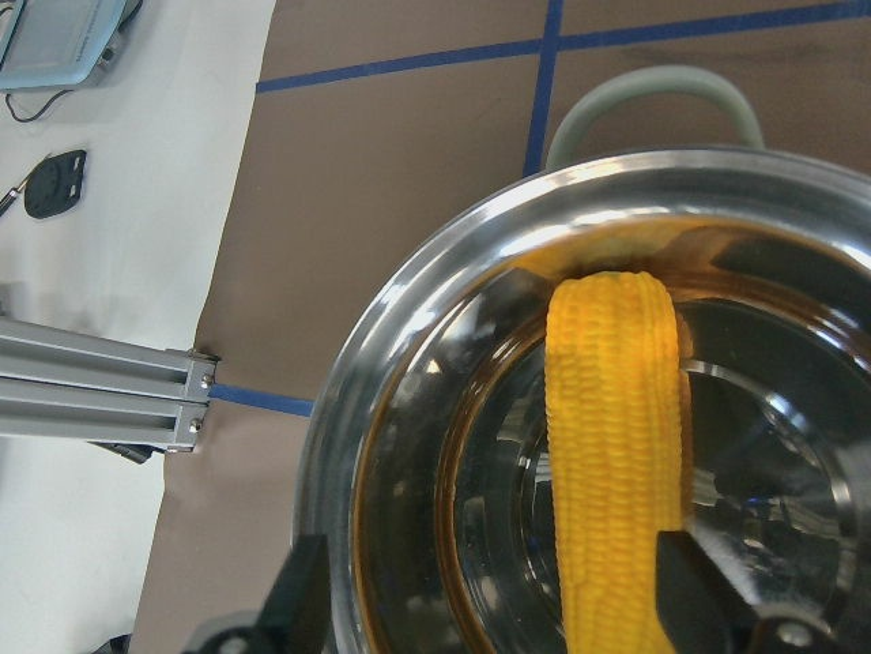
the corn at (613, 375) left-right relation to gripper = right
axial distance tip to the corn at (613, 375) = 5.8 cm
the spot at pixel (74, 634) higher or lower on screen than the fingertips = lower
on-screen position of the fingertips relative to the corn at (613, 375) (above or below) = below
